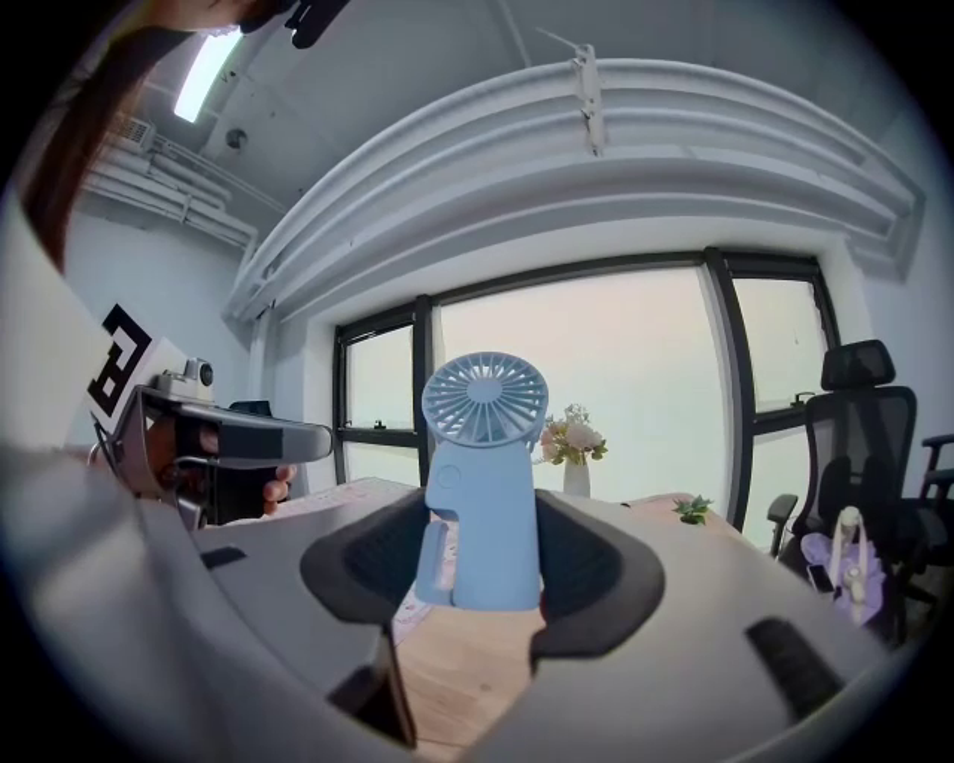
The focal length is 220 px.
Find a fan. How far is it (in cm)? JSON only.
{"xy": [485, 477], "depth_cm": 9.2}
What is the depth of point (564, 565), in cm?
6.4
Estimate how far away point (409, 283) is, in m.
1.204
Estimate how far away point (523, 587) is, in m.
0.064
